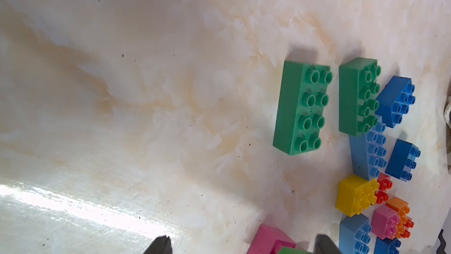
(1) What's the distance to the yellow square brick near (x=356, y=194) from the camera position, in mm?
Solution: Roughly 268 mm.
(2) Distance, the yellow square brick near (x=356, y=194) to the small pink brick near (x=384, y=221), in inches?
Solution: 4.8 in or so.
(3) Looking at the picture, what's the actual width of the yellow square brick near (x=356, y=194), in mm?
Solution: Around 47 mm, I'd say.
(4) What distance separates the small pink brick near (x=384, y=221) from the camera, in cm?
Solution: Close to 34.5 cm.
